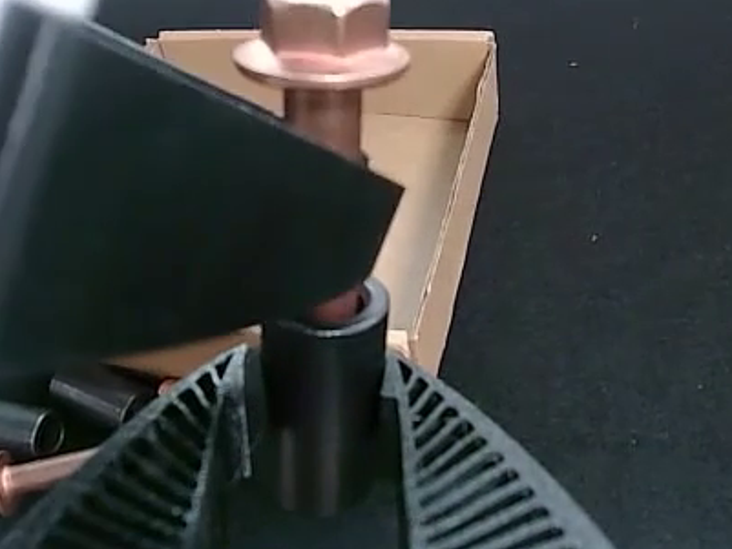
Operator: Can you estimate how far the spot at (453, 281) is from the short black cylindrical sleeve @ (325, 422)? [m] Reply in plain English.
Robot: It comes to 0.177 m.
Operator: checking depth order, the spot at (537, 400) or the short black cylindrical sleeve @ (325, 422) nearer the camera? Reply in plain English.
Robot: Looks like the short black cylindrical sleeve @ (325, 422).
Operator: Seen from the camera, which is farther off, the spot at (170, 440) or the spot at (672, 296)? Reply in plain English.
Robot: The more distant is the spot at (672, 296).
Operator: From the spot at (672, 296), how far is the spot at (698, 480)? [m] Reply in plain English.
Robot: roughly 0.070 m
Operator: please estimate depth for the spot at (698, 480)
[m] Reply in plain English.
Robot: Depth: 0.244 m.
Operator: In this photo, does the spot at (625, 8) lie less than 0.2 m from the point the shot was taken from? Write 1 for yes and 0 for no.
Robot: 0
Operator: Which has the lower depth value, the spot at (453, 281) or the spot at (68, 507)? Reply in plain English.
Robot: The spot at (68, 507) is nearer.
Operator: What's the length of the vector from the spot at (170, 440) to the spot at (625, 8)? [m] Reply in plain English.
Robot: 0.376 m or so.
